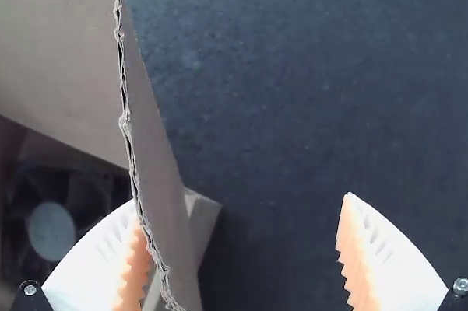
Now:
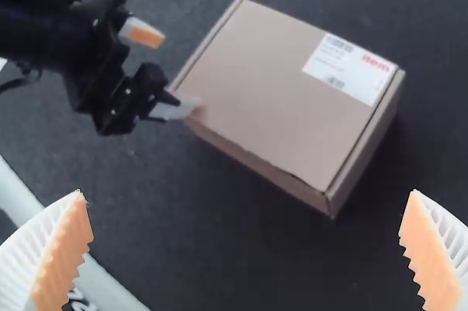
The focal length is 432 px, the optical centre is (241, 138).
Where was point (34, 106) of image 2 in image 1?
out of view
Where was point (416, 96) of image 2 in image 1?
[271, 183]
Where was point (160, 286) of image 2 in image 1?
out of view
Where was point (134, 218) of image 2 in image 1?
out of view
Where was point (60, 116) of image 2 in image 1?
out of view
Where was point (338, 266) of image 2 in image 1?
out of view
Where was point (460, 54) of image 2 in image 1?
[351, 96]
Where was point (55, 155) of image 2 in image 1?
out of view
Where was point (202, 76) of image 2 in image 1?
out of view
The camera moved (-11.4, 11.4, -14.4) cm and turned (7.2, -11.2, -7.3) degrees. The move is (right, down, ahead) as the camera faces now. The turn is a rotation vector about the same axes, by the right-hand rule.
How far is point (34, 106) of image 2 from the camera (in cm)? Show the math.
Same point in image 1: out of view, so can't triangulate
Estimated depth ~ 53.4 cm
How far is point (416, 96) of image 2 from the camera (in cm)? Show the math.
Same point in image 1: (271, 183)
Lens distortion: too large to triangulate
Estimated depth ~ 41.2 cm
